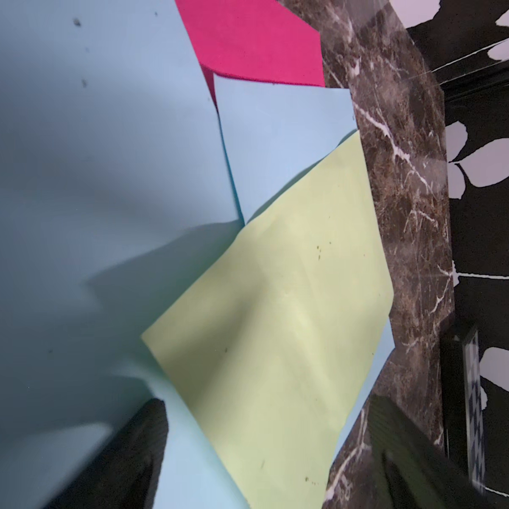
Q: Is the gripper to the left of the large pale blue paper sheet at (283, 124) in the image? Answer yes or no.
A: Yes.
Q: If we only count the gripper's forward direction, how far is the large pale blue paper sheet at (283, 124) from the fingertips, in mm? Number only.
A: 101
Q: Before grasping, in my camera's picture, do I need to go up or down to point straight at the large pale blue paper sheet at (283, 124)?
A: up
